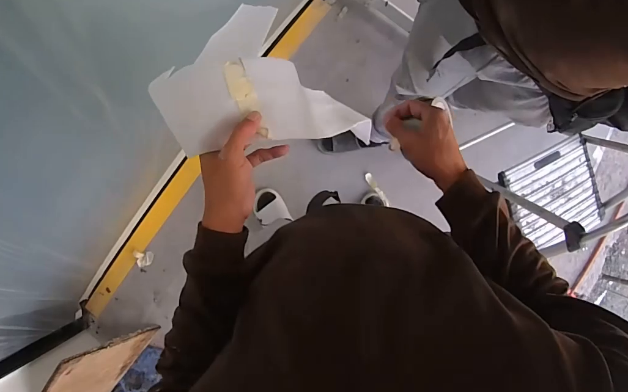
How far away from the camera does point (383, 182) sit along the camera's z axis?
4.483ft

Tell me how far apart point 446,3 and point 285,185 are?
89.0cm

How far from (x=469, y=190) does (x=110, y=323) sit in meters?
1.587

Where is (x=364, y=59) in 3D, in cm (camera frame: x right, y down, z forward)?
(20.0, -51.2, 135.5)

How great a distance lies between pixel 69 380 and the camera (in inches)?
35.30

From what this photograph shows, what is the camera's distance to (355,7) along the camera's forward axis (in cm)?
132.2

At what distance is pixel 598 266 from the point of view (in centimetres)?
159.6

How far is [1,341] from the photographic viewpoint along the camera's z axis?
78.6 centimetres

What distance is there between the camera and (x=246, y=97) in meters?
0.402

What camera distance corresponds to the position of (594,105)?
478mm

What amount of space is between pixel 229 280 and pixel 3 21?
448 mm

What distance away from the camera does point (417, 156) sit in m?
0.436

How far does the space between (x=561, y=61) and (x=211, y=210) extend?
19.16 inches

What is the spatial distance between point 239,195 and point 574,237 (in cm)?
63.6

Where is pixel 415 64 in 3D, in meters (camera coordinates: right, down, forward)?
(0.239, -0.296, 0.803)

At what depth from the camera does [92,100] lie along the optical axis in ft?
2.058

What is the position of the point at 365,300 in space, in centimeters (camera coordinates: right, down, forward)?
(4.1, 8.2, 28.5)
